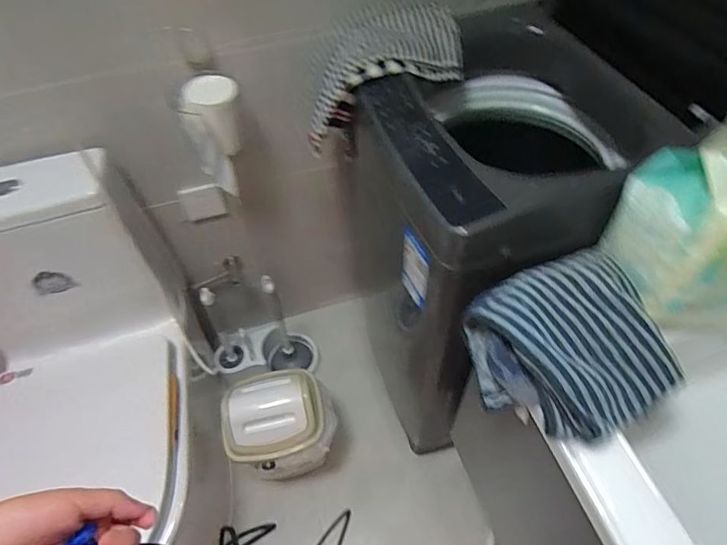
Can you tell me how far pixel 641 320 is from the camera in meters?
0.48

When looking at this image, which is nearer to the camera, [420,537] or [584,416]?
[584,416]

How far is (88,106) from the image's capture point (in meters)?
0.79

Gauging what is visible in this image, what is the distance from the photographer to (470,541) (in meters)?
1.09

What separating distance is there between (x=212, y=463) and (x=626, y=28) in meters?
1.32

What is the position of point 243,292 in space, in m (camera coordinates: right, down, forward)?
(-0.379, 0.065, 1.456)

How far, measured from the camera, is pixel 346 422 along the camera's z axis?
4.329 ft

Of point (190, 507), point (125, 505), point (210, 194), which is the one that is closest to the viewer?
point (125, 505)

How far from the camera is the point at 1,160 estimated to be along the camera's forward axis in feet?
2.74

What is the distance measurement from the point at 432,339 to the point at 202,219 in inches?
27.76

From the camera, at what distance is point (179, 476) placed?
0.87 metres

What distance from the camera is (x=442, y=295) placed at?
1339 millimetres

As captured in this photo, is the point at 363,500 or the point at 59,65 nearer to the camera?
the point at 59,65

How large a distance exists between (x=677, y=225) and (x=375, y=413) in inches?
39.94

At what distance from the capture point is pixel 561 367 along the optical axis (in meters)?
0.47

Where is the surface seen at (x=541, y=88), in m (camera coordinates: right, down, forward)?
(0.321, -0.332, 0.833)

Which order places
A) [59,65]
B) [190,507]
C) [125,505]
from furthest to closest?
[190,507] > [59,65] > [125,505]

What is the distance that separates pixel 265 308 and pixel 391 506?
2.275 feet

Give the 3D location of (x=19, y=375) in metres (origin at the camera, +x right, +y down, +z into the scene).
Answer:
(-0.702, 0.210, 0.936)

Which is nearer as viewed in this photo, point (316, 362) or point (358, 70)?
point (358, 70)

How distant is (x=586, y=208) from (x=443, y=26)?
1.398 feet

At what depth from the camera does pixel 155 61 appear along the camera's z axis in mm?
797

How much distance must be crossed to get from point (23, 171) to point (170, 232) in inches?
12.70
